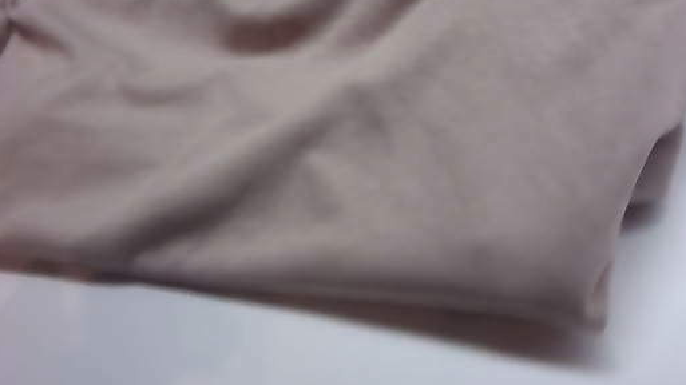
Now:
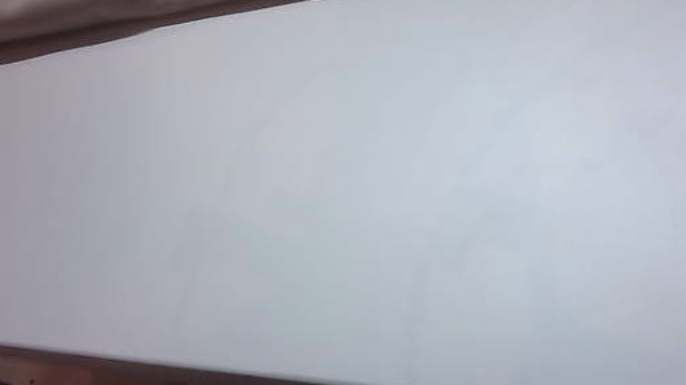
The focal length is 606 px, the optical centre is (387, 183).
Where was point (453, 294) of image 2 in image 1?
out of view
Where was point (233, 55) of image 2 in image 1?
[206, 363]
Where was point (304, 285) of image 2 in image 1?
out of view
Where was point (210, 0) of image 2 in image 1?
[188, 280]
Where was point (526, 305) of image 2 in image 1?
out of view
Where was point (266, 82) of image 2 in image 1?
out of view
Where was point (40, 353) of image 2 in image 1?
out of view
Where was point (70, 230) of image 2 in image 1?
out of view
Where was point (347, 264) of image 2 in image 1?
out of view
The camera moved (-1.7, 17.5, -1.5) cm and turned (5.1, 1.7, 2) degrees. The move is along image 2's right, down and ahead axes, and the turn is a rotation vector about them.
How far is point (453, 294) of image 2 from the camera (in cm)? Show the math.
In image 1: out of view, so can't triangulate
Depth by eye ≈ 18.4 cm
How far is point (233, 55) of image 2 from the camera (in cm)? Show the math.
In image 1: (206, 363)
Lens distortion: small
With the camera's turn undone = (206, 363) rotated by (-5.1, -1.7, -2) degrees = (188, 432)
Disparity in y = 432 − 55 = 377 px
Pixels from centre = 432 − 183 = 249 px
Depth = (focal length × move down − pixels from centre × move ahead) / disparity = (606 × 17.5 − 249 × (-1.5)) / 377 = (10605 − (-373.5)) / 377 = 10978.5 / 377 = 29.1 cm
